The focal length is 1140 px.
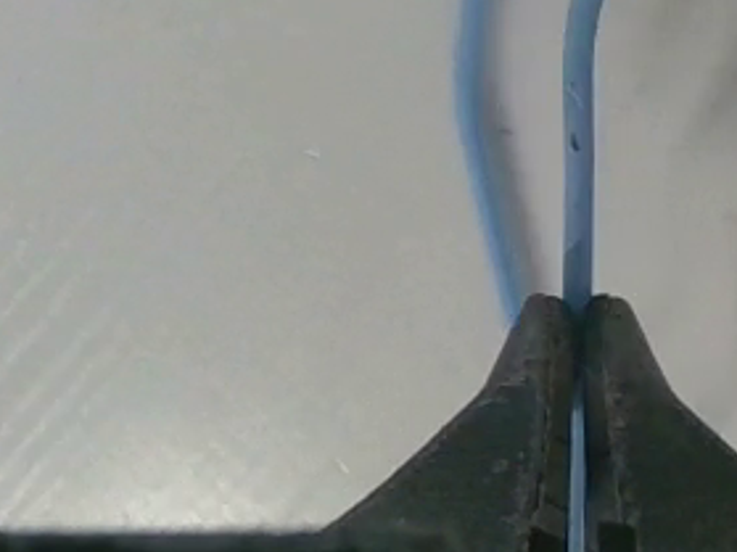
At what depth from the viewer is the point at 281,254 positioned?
19.4cm

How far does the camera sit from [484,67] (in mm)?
173

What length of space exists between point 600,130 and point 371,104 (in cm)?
3.7

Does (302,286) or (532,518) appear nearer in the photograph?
(532,518)

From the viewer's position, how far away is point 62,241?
207 millimetres

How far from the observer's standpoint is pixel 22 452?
22.4cm

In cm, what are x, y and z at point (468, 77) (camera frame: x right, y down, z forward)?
(1.6, -3.1, 17.5)

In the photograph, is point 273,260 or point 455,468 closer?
point 455,468

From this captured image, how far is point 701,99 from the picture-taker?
0.538 ft

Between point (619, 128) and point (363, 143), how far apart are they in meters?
0.041

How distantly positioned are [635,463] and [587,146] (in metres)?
0.091

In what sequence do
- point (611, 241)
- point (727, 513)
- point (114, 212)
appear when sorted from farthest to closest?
point (114, 212) > point (611, 241) > point (727, 513)

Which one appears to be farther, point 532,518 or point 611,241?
point 611,241

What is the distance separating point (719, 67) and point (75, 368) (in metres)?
0.123

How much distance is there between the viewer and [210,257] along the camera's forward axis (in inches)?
7.83

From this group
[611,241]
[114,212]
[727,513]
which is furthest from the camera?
[114,212]

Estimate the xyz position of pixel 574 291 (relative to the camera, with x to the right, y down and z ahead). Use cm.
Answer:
(3.3, 0.3, 17.9)

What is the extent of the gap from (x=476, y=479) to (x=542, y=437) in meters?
0.011

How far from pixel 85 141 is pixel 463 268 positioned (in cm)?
6.6

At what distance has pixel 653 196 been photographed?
171mm

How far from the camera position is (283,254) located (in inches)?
7.65

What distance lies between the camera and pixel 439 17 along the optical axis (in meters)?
0.173

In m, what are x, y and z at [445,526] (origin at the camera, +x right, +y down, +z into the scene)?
(0.005, 0.017, 0.078)
